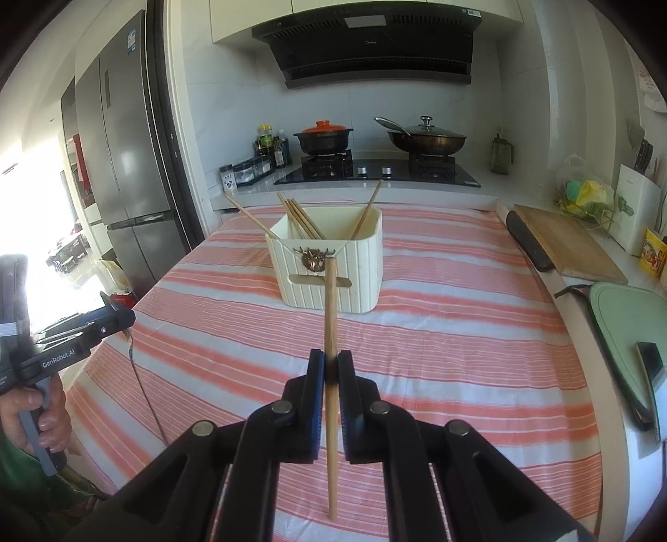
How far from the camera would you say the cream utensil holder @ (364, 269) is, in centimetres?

34 cm

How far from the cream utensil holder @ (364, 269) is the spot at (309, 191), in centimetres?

54 cm

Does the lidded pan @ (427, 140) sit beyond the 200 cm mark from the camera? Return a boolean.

false

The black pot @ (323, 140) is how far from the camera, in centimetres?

89 cm

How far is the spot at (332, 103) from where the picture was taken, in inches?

41 in

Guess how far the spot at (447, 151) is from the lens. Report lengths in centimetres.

77 cm

